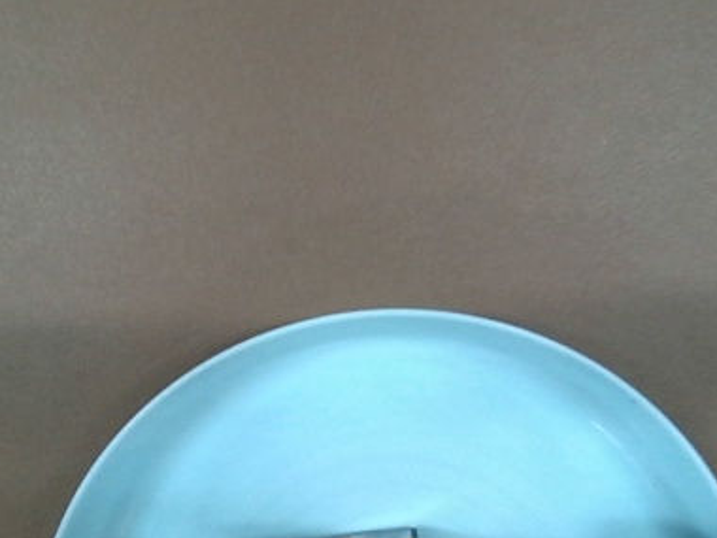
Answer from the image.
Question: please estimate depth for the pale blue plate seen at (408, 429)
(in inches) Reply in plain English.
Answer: The depth at the pale blue plate seen at (408, 429) is 7.6 inches.

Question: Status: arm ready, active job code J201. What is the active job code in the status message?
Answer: The active job code is J201.

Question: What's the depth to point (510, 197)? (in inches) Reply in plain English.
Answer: Seen from the camera, point (510, 197) lies at a depth of 7.8 inches.

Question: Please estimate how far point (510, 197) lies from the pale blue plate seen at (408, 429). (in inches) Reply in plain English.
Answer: A straight line from point (510, 197) to the pale blue plate seen at (408, 429) would be 2.7 inches long.

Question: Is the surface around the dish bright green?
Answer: No, it is brown

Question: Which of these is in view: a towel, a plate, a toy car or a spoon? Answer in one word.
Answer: Plate

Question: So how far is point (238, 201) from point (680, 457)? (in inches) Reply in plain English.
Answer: The straight-line distance between point (238, 201) and point (680, 457) is 5.1 inches.

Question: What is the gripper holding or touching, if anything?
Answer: Nothing that can be seen

